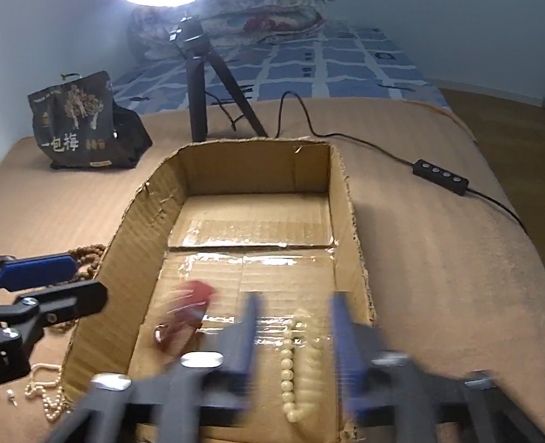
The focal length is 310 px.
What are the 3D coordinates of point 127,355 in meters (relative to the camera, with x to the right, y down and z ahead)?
(-0.112, 0.101, 0.201)

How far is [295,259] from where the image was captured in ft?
0.857

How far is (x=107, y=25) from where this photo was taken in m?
0.828

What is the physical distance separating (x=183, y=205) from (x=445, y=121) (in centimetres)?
43.0

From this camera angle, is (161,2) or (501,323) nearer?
(501,323)

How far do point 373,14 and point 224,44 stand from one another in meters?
0.796

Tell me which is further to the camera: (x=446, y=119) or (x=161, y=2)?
(x=446, y=119)

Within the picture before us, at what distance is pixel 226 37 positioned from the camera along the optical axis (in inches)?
38.23

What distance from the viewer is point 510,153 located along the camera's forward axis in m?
0.933

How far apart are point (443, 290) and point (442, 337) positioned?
4.4 centimetres

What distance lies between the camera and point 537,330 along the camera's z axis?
17.6 centimetres

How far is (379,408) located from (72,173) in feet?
1.782

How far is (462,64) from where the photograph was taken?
1.279m

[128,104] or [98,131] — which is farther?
[128,104]

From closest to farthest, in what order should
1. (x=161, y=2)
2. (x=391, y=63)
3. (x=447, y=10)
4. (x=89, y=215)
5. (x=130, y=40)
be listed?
(x=161, y=2)
(x=89, y=215)
(x=391, y=63)
(x=130, y=40)
(x=447, y=10)

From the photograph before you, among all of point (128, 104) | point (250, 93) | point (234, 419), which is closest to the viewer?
point (234, 419)

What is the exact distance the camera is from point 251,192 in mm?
331

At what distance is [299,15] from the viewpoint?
0.891m

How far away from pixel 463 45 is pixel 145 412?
1817 mm

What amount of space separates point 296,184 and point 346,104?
261 mm

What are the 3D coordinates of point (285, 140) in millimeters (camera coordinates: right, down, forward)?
(12, -78, 293)

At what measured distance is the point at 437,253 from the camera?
25.1 cm

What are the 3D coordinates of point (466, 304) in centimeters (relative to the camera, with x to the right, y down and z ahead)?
(15.6, 6.9, 20.9)
